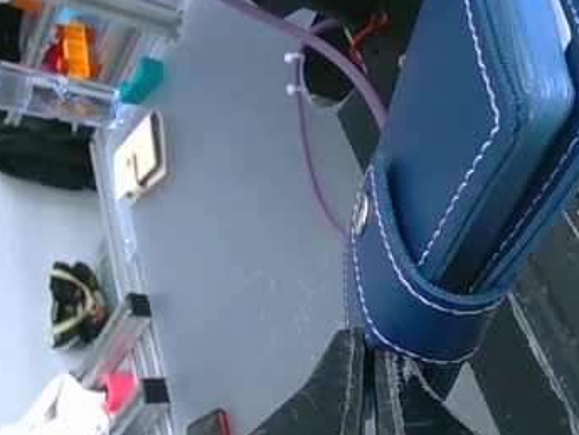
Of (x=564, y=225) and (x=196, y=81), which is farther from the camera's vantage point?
(x=196, y=81)

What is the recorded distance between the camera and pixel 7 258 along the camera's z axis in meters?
2.727

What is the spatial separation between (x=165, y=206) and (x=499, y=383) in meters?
0.500

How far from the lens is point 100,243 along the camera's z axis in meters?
2.956

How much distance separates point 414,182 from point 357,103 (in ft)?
1.313

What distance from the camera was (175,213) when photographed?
75.4 centimetres

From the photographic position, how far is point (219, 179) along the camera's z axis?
2.217 feet

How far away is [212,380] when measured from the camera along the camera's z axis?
0.651 meters

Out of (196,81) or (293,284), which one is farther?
(196,81)

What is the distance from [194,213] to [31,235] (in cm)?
232.4

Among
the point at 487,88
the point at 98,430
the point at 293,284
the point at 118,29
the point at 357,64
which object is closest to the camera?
the point at 487,88

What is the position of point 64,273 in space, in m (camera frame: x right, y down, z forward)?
(-0.848, 0.220, 2.647)

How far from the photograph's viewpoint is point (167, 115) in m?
0.801

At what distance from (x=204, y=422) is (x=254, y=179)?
0.237 metres

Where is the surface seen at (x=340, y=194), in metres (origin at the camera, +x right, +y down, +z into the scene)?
(0.040, -0.017, 0.508)

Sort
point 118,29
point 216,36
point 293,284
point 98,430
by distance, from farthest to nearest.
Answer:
point 118,29, point 98,430, point 216,36, point 293,284

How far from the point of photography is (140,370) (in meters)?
0.795

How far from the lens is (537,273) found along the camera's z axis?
0.355 metres

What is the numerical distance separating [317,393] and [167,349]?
26.22 inches

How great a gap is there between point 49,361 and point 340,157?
2.325 metres

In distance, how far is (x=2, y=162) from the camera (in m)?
2.890

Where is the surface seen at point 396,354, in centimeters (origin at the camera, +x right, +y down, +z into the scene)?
(2.0, 2.5, 11.9)

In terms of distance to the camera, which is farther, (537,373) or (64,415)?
(64,415)
